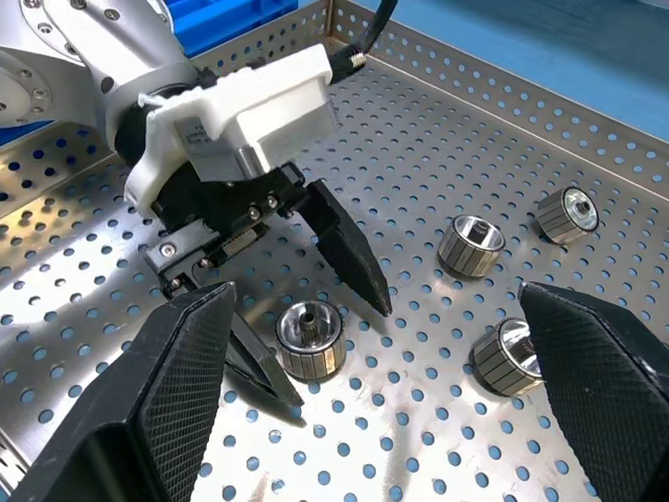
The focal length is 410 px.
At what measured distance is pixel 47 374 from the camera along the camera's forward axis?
202 mm

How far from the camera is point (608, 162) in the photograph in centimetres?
32.8

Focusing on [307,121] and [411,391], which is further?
[411,391]

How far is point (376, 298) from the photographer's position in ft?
0.723

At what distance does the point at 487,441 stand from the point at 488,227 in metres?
0.120

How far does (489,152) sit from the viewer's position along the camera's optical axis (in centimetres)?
32.8

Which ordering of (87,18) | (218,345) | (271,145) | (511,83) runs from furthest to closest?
1. (511,83)
2. (87,18)
3. (271,145)
4. (218,345)

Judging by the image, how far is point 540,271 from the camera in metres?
0.266

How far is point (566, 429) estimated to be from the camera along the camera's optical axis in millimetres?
81

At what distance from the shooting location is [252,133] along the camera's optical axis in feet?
0.376

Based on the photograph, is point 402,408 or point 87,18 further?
point 402,408

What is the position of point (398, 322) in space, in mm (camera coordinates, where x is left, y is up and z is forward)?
(-40, -42, 239)

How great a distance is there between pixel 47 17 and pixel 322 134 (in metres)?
0.118

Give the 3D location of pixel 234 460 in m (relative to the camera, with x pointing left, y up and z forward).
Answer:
(0.044, -0.098, 0.189)

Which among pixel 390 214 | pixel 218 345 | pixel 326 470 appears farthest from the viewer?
pixel 390 214

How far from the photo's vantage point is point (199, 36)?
0.316m

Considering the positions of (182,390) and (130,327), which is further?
(130,327)

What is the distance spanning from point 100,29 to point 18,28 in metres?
0.027

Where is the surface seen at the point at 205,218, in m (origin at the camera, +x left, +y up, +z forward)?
(0.051, 0.013, 0.166)

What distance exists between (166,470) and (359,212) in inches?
9.07

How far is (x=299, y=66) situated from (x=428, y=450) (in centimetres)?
18.1

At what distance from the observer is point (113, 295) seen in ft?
0.770
